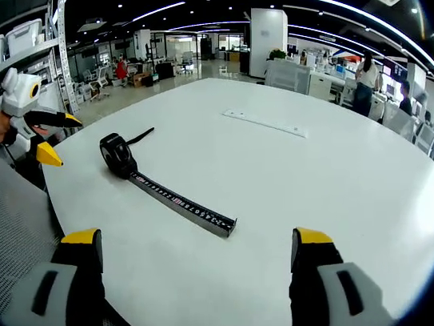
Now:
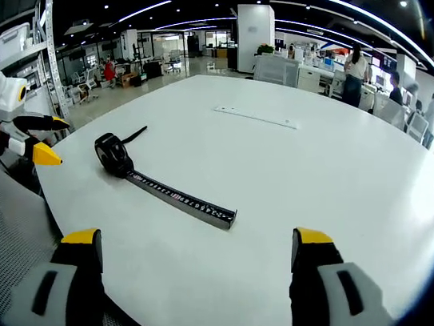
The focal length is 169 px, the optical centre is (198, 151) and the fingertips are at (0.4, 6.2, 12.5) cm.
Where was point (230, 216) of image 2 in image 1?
[229, 224]
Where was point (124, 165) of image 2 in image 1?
[127, 166]
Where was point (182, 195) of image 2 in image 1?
[183, 199]
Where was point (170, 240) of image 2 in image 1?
[168, 245]
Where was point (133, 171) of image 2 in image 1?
[136, 173]
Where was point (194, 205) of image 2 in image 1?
[194, 211]
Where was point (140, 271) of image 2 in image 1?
[139, 271]
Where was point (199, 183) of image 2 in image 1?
[202, 187]
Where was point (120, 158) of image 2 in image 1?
[124, 159]
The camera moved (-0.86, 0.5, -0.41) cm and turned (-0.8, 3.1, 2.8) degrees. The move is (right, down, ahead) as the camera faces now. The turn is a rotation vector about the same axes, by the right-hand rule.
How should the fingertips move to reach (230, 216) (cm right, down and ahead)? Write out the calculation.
Match in image 1: (229, 224)
Lens distortion: small
Corrected for the turn = (229, 224) rotated by (0.8, -3.1, -2.8) degrees = (223, 219)
Shift in x = 223 - 230 = -7 px, too small to triangulate
Depth: about 23.6 cm
Right of the camera: about 4.8 cm
Down from the camera: about 9.6 cm
Offset = (right, down, depth) - fingertips = (4.8, 9.6, 23.6) - (0.4, 6.2, 12.5) = (4.4, 3.4, 11.1) cm
If I closed now, would that point be between the fingertips? no
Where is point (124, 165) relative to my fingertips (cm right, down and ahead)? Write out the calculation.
Match in image 1: (127, 166)
Lens distortion: small
Corrected for the turn = (127, 166) rotated by (0.8, -3.1, -2.8) degrees = (117, 168)
Shift in x = 117 - 124 = -7 px, too small to triangulate
Depth: about 32.5 cm
Right of the camera: about -15.3 cm
Down from the camera: about 2.8 cm
Offset = (right, down, depth) - fingertips = (-15.3, 2.8, 32.5) - (0.4, 6.2, 12.5) = (-15.7, -3.4, 20.0) cm
If I closed now, would that point be between the fingertips? no
